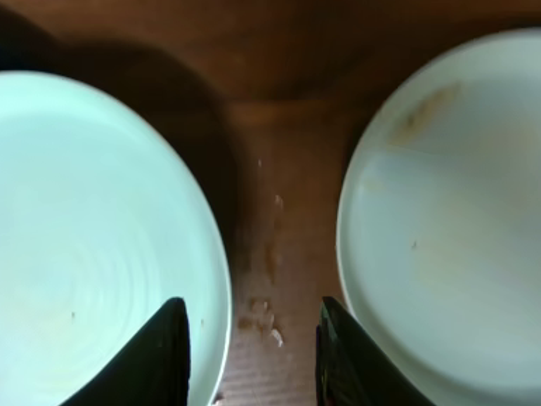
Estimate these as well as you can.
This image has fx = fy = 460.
The left/right displacement of the plate at x=69, y=228 relative to the tool tip is 3.3 inches to the left.
